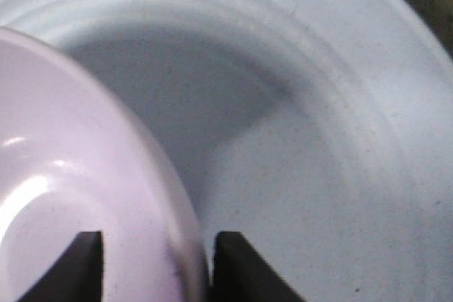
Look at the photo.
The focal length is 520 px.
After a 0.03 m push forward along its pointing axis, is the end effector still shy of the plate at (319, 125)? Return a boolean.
true

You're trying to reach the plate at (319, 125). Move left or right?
Relative to the end effector, the plate at (319, 125) falls on the right.

